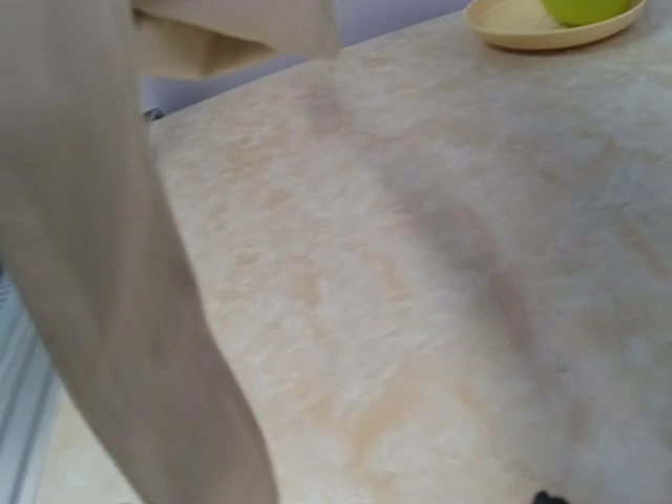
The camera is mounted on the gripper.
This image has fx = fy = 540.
### Work out whether pixel (416, 195) or pixel (211, 216) is the more distant one.
pixel (211, 216)

### How far is pixel (564, 406) from where the picture was taken? Round it.
22 cm

### Give the depth of pixel (282, 483) relative to the camera. Round it.
24 cm

### For this image, is the camera closer to pixel (113, 480) or not, when compared with pixel (190, 87)?
yes

